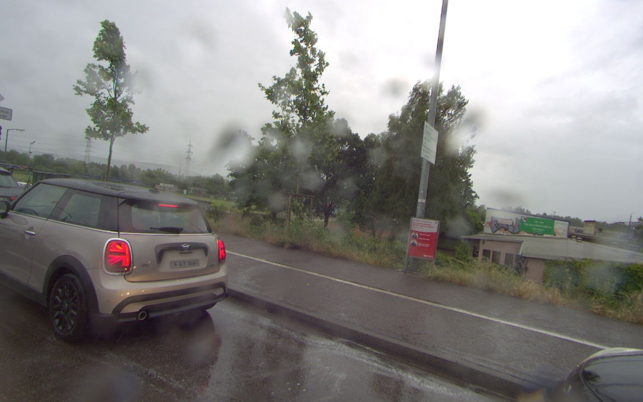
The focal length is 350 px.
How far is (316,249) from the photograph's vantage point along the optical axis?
30.6 feet

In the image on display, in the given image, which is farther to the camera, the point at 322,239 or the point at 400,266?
the point at 322,239

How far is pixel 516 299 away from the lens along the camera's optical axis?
6.75 m

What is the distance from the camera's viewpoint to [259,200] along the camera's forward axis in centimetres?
4101

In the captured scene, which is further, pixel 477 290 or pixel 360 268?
pixel 360 268

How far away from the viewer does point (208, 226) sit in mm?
4017

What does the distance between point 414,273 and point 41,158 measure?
21767mm

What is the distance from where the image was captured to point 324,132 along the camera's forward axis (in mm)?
10597

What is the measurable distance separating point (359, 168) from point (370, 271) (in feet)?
108

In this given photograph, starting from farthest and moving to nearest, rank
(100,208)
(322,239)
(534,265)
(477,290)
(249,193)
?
(249,193)
(534,265)
(322,239)
(477,290)
(100,208)

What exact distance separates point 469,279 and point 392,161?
26.2 metres

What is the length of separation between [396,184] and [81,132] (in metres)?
25.5

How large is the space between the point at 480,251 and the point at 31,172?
36199 millimetres

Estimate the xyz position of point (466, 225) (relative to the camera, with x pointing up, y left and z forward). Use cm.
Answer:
(-355, -2147, 5173)

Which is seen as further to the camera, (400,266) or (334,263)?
(400,266)

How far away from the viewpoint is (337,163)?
39715mm

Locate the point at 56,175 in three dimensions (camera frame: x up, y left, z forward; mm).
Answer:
(1523, 16326, 21310)

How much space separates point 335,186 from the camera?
40.8 metres

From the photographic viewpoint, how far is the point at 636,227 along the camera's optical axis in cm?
7426

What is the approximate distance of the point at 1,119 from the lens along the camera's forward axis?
1839 centimetres

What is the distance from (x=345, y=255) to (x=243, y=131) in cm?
3878

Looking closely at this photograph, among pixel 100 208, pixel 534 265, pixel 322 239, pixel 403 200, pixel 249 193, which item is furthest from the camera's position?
pixel 249 193

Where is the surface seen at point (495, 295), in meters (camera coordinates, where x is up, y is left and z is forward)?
(-1.80, -3.44, 6.89)
